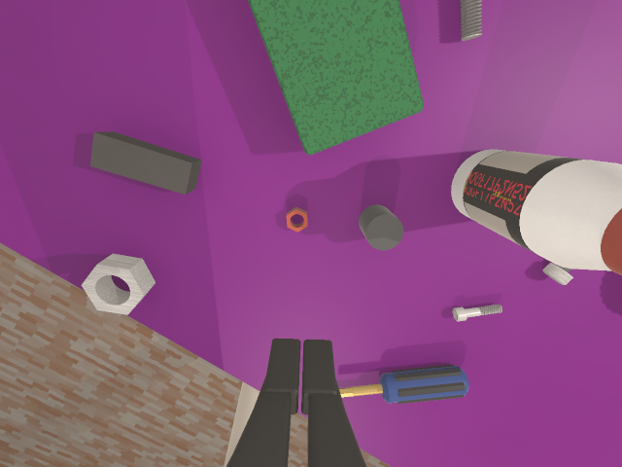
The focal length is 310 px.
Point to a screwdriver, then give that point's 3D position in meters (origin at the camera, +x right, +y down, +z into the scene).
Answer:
(416,385), at (0.075, 0.109, 0.222)

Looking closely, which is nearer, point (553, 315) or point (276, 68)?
point (276, 68)

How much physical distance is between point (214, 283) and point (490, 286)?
19.2cm

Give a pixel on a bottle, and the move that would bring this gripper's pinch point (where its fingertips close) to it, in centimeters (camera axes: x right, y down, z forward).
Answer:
[546,204], offset (9.4, -4.5, 2.9)

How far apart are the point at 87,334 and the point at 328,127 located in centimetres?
117.5

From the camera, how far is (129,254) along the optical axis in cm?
20.2

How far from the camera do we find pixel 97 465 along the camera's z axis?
3.893ft

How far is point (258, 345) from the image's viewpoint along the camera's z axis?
0.749 ft

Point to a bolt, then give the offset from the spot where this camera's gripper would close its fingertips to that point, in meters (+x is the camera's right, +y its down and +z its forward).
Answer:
(475, 311), offset (0.117, 0.020, 0.125)

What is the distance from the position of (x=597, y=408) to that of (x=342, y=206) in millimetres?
280

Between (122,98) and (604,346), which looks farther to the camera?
(604,346)

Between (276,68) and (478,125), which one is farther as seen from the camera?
(478,125)

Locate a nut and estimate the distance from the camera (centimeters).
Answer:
(298, 226), 19.5 centimeters

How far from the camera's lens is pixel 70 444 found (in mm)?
1147

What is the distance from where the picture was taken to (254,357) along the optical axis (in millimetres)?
231

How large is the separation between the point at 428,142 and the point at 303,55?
89 mm

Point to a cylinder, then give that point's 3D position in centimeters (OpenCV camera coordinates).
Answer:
(381, 228), at (4.0, -0.3, 17.7)

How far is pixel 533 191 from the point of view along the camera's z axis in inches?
5.09

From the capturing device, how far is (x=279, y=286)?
0.21m

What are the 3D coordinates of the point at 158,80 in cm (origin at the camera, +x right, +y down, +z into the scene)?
(-8.3, -8.3, 17.0)

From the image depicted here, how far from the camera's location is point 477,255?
0.21m

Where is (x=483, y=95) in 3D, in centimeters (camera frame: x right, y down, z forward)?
(9.9, -7.9, 17.8)

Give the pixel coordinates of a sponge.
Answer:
(339, 65)
